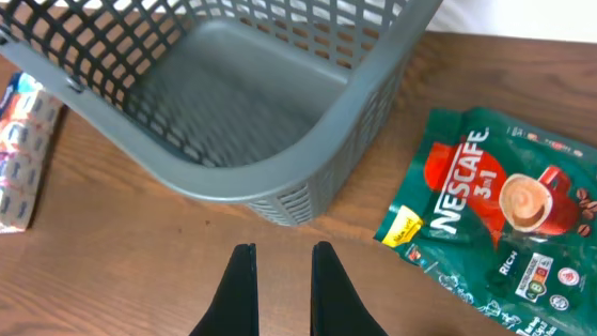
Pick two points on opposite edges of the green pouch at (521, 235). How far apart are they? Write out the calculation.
True size ≈ 20.0 cm
Edges: (490, 316), (560, 136)
Size in the image = √((560 − 490)² + (316 − 136)²) = 193 px
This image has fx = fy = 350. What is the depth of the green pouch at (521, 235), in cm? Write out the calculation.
Depth = focal length × true size ÷ size in the image = 350 × 20.0 ÷ 193 = 36.3 cm
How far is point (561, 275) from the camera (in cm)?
31.0
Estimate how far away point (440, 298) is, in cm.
37.9
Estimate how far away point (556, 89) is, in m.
0.471
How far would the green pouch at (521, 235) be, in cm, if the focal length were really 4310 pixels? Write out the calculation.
Depth = focal length × true size ÷ size in the image = 4310 × 20.0 ÷ 193 = 446.6 cm
